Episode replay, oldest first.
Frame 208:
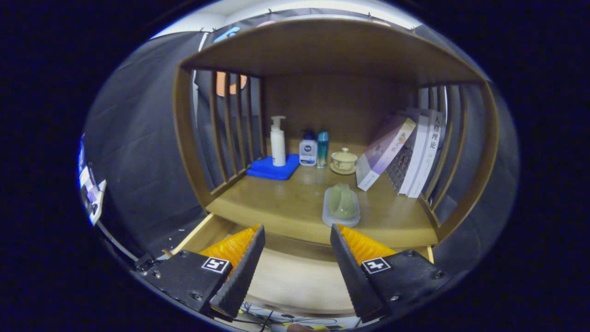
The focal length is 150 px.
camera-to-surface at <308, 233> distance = 0.25 m.
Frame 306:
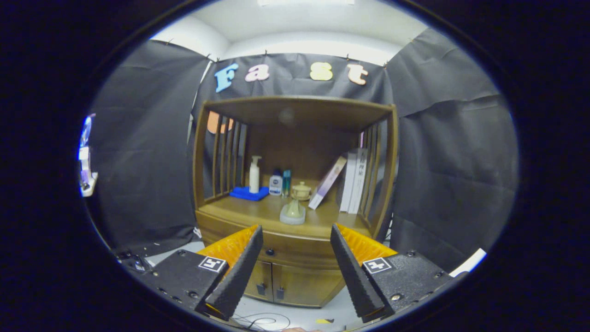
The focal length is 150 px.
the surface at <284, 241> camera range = 0.35 m.
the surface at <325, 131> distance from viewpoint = 0.65 m.
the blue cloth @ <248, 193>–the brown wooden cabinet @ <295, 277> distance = 0.40 m.
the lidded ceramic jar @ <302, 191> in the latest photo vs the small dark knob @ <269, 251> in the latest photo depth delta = 0.27 m.
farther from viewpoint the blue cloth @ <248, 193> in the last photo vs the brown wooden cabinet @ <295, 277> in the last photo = The blue cloth.
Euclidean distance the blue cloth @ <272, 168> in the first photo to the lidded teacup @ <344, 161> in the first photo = 0.22 m.
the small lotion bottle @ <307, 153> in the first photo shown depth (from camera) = 0.49 m.
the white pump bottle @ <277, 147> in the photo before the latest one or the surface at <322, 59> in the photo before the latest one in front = The surface at <322, 59> in the photo before the latest one.
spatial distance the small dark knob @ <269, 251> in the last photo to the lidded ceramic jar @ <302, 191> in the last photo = 0.33 m.
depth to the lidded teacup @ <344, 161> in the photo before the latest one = 0.42 m.
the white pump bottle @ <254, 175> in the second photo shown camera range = 0.64 m.
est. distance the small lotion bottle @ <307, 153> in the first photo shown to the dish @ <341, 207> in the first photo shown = 0.28 m.
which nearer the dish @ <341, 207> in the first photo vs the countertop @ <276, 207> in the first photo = The dish.
